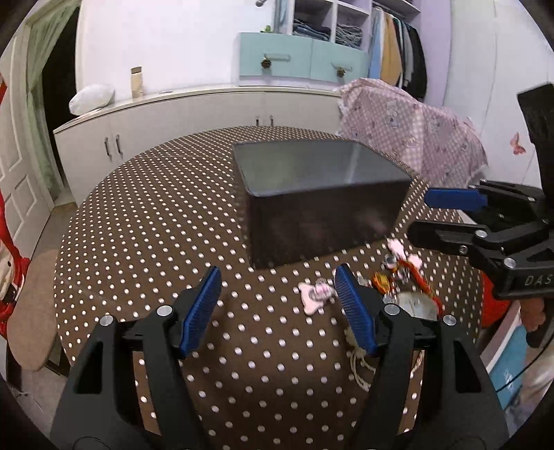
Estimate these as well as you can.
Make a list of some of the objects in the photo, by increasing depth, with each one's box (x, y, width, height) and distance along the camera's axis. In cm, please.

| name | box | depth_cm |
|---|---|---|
| beige string | [344, 327, 81, 65] | 10.6 |
| dark brown box | [233, 140, 179, 129] | 12.7 |
| pink hair tie | [298, 279, 39, 36] | 13.3 |
| pink checkered cloth | [338, 79, 149, 109] | 72.6 |
| white cabinet | [109, 92, 155, 69] | 76.8 |
| beige bottle | [131, 66, 12, 34] | 87.1 |
| hanging clothes | [380, 13, 22, 73] | 88.5 |
| hanging clothes | [405, 24, 22, 77] | 98.3 |
| white cabinet | [263, 92, 77, 42] | 98.5 |

